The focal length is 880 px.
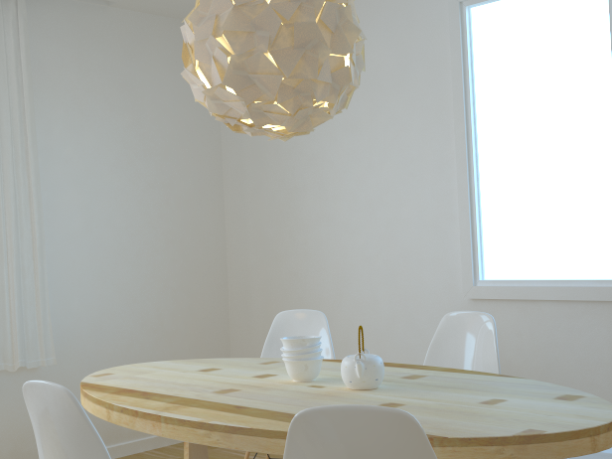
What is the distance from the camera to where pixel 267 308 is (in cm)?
560

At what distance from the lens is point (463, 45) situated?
451cm

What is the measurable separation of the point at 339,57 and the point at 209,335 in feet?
10.6

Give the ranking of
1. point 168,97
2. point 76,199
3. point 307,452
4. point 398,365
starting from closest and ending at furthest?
1. point 307,452
2. point 398,365
3. point 76,199
4. point 168,97

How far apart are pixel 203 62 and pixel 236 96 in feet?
0.56

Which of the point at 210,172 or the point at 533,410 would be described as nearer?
the point at 533,410

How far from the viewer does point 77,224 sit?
5.06 meters

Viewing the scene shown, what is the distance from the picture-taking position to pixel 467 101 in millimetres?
4497

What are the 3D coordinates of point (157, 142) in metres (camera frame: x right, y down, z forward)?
(-0.93, -0.55, 5.49)

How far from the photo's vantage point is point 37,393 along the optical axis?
228cm

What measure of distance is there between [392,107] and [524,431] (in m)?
2.88

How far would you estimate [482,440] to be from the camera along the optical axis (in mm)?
2196

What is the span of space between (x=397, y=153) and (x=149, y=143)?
1600 mm

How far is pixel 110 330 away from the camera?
17.0 ft

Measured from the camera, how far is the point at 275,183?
552 cm

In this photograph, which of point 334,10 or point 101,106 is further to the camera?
point 101,106

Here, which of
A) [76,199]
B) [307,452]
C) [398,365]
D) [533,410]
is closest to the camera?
[307,452]

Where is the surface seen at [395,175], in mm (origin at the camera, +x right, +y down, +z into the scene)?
(494, -298, 4861)

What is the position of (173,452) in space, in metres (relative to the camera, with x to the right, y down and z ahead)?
(-0.80, 1.34, 5.26)

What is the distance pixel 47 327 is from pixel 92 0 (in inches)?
76.6

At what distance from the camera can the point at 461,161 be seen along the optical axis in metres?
4.51

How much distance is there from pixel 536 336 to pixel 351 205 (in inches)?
52.9

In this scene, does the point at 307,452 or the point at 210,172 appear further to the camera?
the point at 210,172
